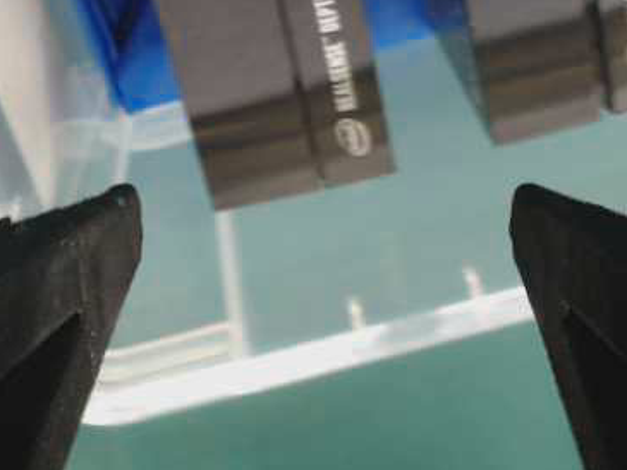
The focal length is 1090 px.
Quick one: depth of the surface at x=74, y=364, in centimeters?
About 14.1 centimeters from the camera.
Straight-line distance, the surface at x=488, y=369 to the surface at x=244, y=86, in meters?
Just about 0.233 meters.
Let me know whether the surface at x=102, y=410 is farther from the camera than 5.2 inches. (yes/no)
yes
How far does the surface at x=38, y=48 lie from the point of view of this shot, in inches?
Estimated at 11.7 inches.
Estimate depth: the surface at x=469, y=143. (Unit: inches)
Approximately 13.2 inches.
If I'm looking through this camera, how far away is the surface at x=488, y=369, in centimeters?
Around 48.0 centimeters.
